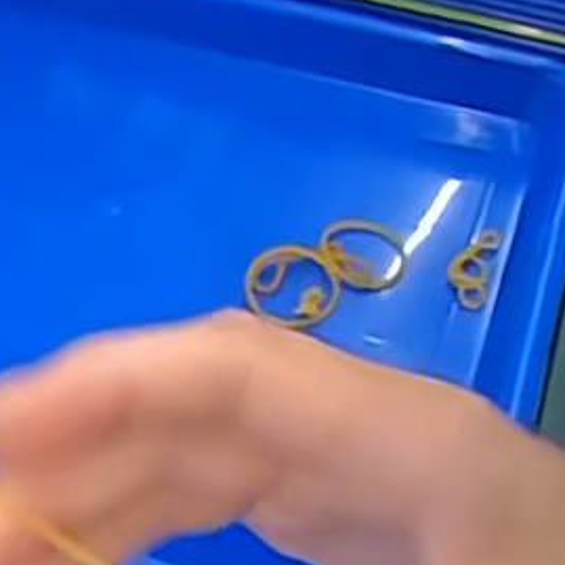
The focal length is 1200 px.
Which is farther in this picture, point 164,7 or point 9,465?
point 164,7

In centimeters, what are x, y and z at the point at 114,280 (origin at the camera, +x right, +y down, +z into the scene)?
(-8.8, -0.1, 61.9)

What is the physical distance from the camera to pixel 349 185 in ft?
1.83

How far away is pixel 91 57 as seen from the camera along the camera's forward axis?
0.54m

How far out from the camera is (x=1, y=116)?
1.885ft

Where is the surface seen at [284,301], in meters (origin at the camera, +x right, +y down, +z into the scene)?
(0.000, 0.007, 0.431)

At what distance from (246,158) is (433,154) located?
8.8 centimetres

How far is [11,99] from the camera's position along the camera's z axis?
0.57 meters

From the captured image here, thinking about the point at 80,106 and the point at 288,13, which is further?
the point at 80,106

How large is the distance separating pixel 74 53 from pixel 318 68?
0.386 feet

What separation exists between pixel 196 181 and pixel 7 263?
0.12 m

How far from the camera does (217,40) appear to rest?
51.5 cm

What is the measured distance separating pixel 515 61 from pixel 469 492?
313 mm

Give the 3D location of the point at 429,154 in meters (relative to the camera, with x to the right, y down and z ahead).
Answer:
(0.065, -0.057, 0.533)

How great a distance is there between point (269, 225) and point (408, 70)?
118 millimetres

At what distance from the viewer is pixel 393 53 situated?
502 mm

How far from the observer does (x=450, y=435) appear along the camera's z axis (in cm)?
21.8

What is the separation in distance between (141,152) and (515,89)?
18.4 cm

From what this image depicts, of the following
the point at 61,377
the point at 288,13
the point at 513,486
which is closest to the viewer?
the point at 61,377

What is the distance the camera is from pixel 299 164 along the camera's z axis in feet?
1.82

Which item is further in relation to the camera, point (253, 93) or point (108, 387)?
point (253, 93)

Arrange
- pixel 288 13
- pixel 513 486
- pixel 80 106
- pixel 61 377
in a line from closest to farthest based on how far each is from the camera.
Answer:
pixel 61 377 → pixel 513 486 → pixel 288 13 → pixel 80 106

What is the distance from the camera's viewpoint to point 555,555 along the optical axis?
0.22 m
